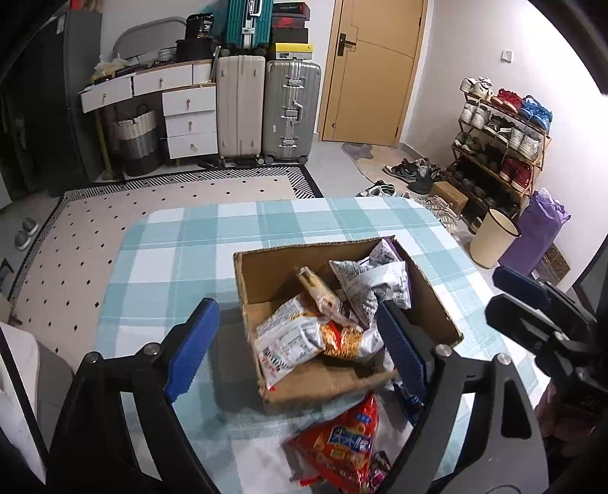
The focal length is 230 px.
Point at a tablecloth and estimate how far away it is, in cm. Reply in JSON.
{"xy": [182, 262], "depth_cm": 33.9}
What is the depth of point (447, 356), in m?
0.06
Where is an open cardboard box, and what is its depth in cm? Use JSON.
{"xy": [437, 300], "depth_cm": 21.1}
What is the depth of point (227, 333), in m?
0.27
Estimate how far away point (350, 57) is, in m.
1.50
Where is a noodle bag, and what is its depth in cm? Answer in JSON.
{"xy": [347, 342], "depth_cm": 22.2}
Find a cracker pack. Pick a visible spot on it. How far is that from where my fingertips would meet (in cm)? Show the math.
Where the fingertips would meet: pixel (297, 299), depth ≈ 13.1 cm
Cracker pack: pixel (319, 292), depth ≈ 21.7 cm
Forward = object depth - fingertip depth = 21.7 - 13.1 = 8.6 cm
Right of the fingertips ≈ 2.0 cm
Down from the fingertips ≈ 1.7 cm
Total distance = √(forward² + right² + down²) = √(8.6² + 2.0² + 1.7²) = 9.0 cm
